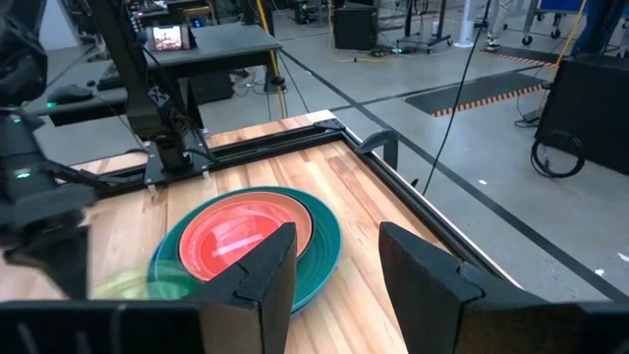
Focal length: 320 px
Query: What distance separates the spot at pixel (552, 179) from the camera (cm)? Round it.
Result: Roughly 181 cm from the viewpoint.
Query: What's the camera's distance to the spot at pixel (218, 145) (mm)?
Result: 733 mm.
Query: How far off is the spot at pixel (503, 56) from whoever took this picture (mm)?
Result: Maybe 3656 mm.
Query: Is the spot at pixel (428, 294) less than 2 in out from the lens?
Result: No
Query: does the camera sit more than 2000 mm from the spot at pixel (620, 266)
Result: No
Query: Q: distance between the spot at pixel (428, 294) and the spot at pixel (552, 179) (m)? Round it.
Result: ~2.20 m
